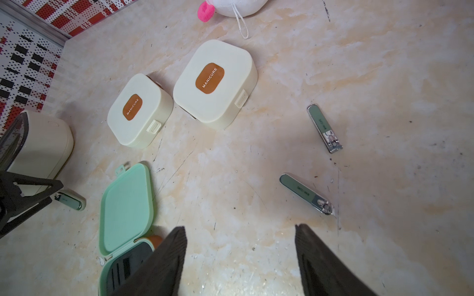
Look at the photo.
Where does the small clipper at column 331, row 141 sit laterally compared with the fingertips, in m? Reply in plain English. Answer: 0.100 m to the right or so.
For pointing straight at the small clipper at column 331, row 141, is the needed shift up or down in the camera frame? Reply in plain English. Answer: Move the hand up.
Give me the range from the camera to the small clipper at column 331, row 141. I need it in m. Reply in plain English. Answer: It's 0.178 m away.
